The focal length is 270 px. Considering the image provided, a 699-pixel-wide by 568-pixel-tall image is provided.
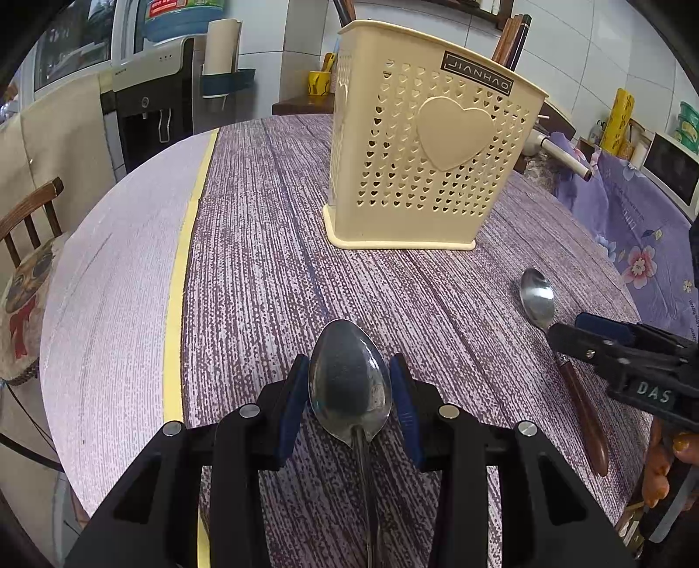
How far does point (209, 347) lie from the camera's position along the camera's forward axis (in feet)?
0.415

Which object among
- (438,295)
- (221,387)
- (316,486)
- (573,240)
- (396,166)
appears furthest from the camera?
(573,240)

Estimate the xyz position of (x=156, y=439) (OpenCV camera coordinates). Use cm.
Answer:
(-5.8, 4.3, 5.5)

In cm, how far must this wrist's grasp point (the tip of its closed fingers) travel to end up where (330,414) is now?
3.3

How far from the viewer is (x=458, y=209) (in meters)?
0.184

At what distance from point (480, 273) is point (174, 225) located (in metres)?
0.261

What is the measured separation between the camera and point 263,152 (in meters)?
0.310

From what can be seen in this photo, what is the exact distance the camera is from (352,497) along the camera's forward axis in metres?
0.090

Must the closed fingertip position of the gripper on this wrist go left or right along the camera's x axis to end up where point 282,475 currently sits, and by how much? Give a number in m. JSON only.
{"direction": "left", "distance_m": 0.029}

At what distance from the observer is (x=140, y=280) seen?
14.6 cm

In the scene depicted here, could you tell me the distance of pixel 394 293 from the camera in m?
0.172

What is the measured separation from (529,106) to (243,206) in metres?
0.243

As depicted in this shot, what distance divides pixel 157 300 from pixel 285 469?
0.127 m

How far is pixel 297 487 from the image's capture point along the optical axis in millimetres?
89

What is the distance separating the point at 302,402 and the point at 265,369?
0.037 metres

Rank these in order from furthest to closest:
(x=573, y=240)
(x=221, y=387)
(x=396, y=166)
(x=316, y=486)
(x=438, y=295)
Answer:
(x=573, y=240), (x=438, y=295), (x=396, y=166), (x=221, y=387), (x=316, y=486)

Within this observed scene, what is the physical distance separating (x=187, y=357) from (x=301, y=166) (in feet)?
0.807

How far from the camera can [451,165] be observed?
152 millimetres

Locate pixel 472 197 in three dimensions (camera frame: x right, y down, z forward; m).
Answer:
(0.092, -0.072, 0.178)

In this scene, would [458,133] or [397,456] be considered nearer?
[397,456]

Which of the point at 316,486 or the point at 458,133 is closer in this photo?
the point at 316,486

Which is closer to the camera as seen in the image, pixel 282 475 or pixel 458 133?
pixel 282 475

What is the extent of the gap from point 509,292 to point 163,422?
9.76 inches

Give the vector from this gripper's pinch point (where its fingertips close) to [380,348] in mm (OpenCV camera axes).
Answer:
(16, -5, 12)

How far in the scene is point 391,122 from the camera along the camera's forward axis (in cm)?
12.7

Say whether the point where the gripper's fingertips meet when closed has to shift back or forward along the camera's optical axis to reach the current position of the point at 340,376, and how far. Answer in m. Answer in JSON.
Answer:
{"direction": "back", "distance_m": 0.023}

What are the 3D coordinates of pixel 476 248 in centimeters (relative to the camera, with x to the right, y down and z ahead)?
(11.5, -4.1, 22.3)
